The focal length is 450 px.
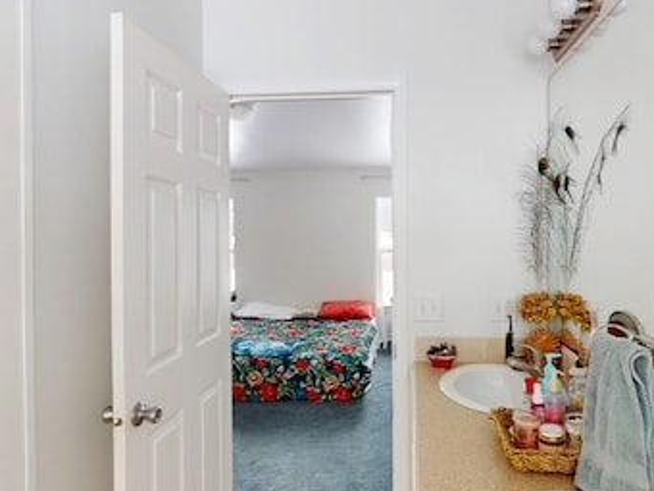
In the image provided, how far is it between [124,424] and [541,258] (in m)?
1.47

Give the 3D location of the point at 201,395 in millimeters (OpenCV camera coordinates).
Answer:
(-412, 511, 1636)

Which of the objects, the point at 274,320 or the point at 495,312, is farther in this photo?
the point at 274,320

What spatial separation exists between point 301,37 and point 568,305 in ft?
4.77

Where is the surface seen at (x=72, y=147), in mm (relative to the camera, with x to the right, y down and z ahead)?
(-661, -265, 1294)

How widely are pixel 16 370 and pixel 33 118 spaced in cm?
59

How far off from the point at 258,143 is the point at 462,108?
119 inches

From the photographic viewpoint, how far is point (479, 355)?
1.77 meters

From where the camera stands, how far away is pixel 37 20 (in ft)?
3.86

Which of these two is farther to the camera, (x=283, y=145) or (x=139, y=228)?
(x=283, y=145)

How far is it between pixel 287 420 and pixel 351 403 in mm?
573

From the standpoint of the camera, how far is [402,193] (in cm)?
180

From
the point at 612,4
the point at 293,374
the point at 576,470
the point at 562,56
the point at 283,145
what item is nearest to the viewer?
the point at 576,470

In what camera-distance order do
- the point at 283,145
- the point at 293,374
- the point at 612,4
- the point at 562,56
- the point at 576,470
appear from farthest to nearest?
1. the point at 283,145
2. the point at 293,374
3. the point at 562,56
4. the point at 612,4
5. the point at 576,470

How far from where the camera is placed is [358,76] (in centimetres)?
179

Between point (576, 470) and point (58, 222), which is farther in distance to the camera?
point (58, 222)

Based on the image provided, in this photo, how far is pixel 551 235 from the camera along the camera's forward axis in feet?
5.29

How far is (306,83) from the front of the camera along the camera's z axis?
1.83 m

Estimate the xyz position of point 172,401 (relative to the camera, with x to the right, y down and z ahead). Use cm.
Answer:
(-44, 46, 142)

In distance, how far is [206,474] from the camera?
1.71 m

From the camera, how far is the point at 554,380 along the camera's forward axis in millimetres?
1199

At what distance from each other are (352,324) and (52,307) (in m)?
3.80

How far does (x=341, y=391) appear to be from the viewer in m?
3.78
